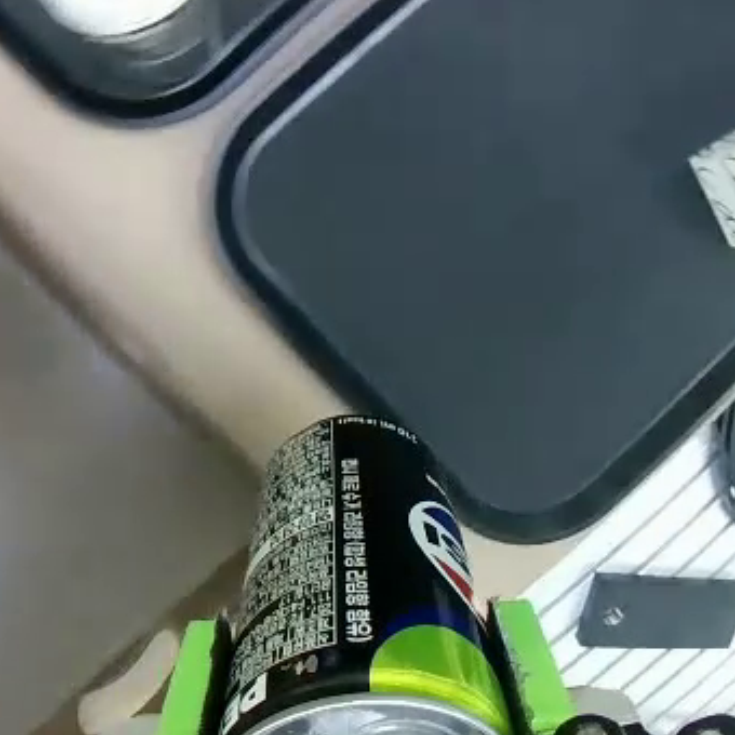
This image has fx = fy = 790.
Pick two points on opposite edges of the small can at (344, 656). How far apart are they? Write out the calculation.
Real size ≈ 4.6 cm
Edges: (228, 680), (482, 629)
Size in pixels = √((482 - 228)² + (680 - 629)²) = 259 px
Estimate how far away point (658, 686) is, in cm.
61.6
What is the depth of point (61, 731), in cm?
41.3
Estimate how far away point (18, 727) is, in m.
0.42
